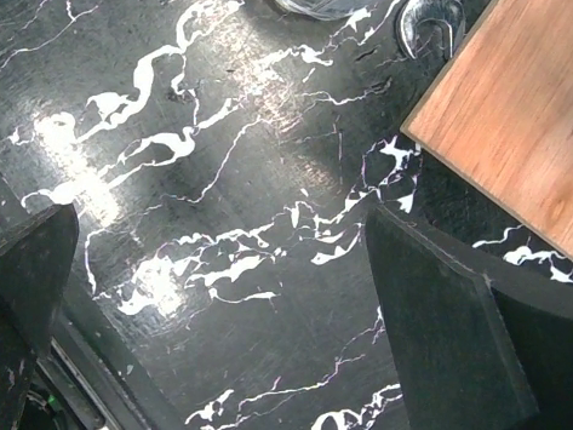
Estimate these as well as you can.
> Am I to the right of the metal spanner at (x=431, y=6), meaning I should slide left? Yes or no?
no
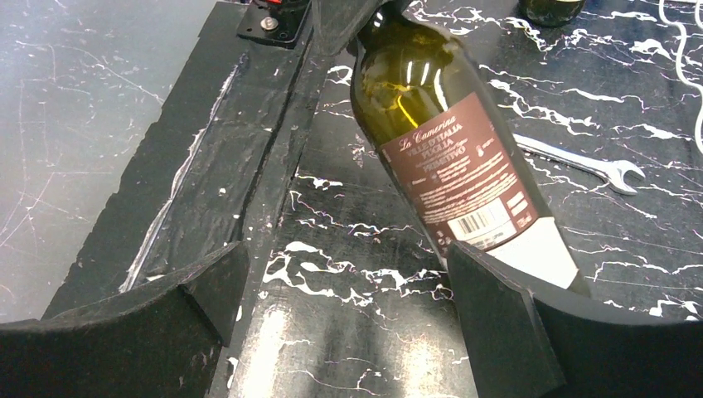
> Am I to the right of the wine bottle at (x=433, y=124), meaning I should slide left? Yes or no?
no
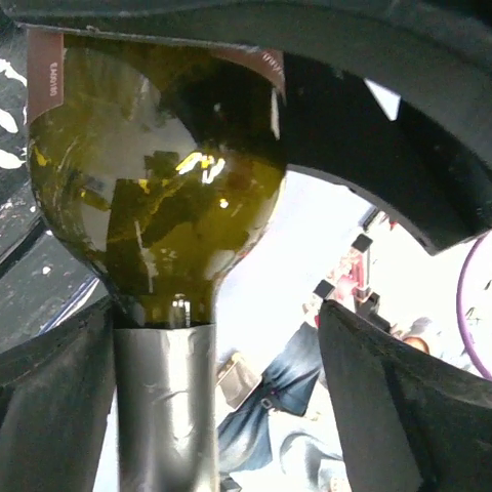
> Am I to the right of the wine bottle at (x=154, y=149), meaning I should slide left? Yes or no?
yes
